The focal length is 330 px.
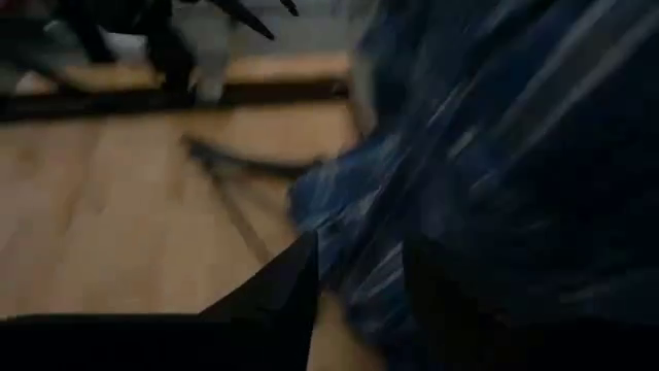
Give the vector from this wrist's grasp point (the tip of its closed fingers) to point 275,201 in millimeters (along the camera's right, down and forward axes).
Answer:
(-109, 8, 455)

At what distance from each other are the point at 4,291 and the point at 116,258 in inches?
5.63

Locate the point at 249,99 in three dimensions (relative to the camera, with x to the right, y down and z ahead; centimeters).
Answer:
(-17.5, -18.0, 69.3)

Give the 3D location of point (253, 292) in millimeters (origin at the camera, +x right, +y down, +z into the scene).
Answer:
(-16, 21, 65)

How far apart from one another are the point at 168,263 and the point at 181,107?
331 millimetres

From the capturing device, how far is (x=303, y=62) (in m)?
0.768

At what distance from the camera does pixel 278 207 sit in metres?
0.555

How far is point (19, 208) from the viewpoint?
1.753ft

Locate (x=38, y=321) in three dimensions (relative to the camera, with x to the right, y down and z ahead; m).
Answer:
(-0.030, 0.014, 0.034)

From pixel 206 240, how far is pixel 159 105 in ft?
1.056

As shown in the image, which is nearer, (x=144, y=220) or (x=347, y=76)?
(x=144, y=220)

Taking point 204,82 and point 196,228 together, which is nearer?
point 196,228

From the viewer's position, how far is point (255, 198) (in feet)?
1.857

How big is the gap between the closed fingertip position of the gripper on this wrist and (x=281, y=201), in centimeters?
46.5

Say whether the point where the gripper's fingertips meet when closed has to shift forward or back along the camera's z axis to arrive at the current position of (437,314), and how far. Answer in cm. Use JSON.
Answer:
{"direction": "back", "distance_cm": 2.6}

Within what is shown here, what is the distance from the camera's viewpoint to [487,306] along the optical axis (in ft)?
0.203

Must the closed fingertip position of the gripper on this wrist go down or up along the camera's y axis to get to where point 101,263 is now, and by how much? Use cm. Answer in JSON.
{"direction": "down", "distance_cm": 9.6}

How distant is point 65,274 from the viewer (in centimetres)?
47.5

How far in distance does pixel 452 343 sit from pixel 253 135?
0.617m

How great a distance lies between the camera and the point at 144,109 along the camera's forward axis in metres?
0.662

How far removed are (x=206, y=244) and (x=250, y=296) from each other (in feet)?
1.607

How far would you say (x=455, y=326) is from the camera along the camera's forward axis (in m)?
0.074

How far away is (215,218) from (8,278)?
29.0 centimetres

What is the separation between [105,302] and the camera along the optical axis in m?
0.454
